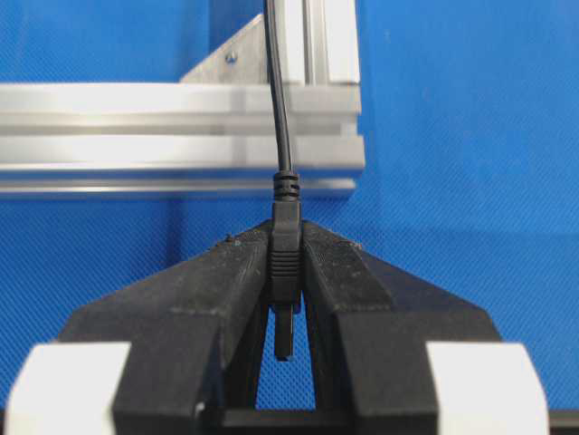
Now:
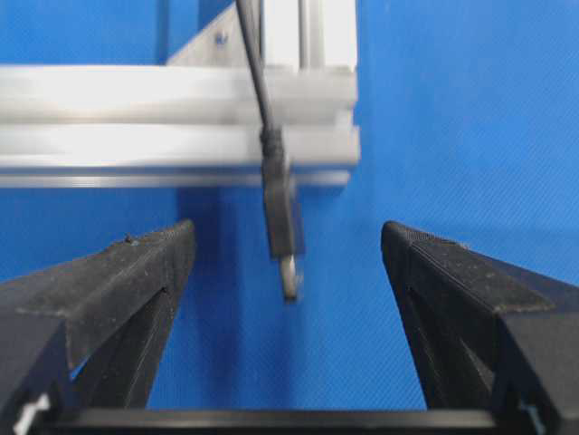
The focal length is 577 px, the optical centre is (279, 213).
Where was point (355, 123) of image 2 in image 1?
[359, 133]
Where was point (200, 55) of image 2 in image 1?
[212, 73]
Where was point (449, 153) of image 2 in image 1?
[451, 164]
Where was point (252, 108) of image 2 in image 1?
[262, 120]
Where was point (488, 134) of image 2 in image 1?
[489, 145]
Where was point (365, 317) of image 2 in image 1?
hidden
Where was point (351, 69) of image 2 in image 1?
[354, 84]
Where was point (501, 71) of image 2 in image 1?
[499, 86]
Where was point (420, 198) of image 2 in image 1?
[425, 207]
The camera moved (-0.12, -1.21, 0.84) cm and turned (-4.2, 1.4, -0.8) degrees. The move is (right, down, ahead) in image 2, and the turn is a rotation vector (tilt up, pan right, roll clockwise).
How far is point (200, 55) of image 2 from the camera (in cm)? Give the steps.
In image 1: (212, 73)
Lens distortion: small
Corrected for the turn = (212, 73) rotated by (4.2, -1.4, 0.8) degrees = (198, 26)
Disparity in y = 26 - 55 = -29 px
Pixels from centre = 26 - 213 = -187 px
Depth = (focal length × move down - pixels from centre × move ahead) / disparity = (577 × (-1.21) - (-187) × 0.84) / (-29) = (-698.17 - (-157.08)) / (-29) = -541.09 / (-29) = 18.7 cm
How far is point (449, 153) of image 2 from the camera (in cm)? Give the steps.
In image 1: (451, 164)
Lens distortion: small
Corrected for the turn = (451, 164) rotated by (4.2, -1.4, 0.8) degrees = (438, 124)
Disparity in y = 124 - 153 = -29 px
Pixels from centre = 124 - 213 = -89 px
Depth = (focal length × move down - pixels from centre × move ahead) / disparity = (577 × (-1.21) - (-89) × 0.84) / (-29) = (-698.17 - (-74.76)) / (-29) = -623.41 / (-29) = 21.5 cm
